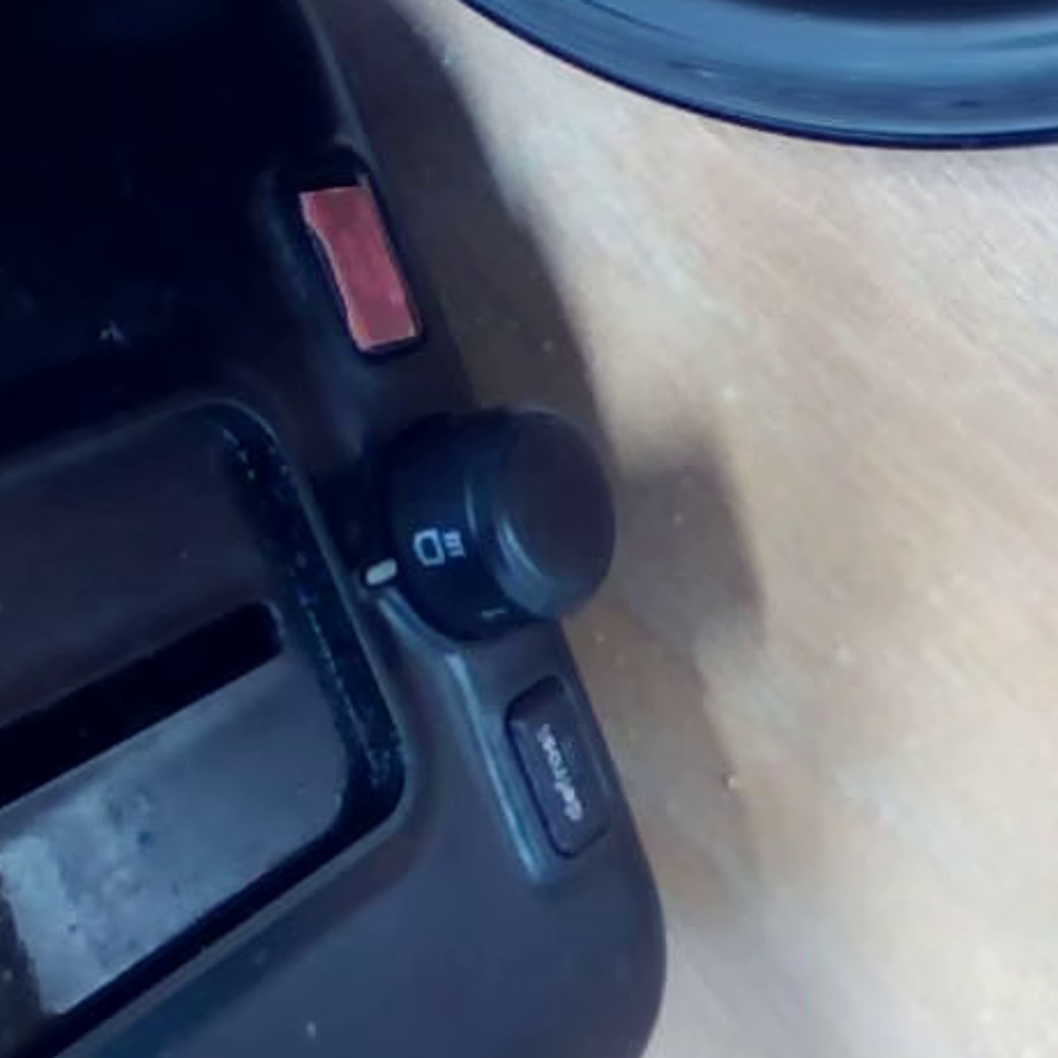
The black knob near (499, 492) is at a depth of 26.6cm.
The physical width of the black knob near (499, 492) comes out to 3.9cm.
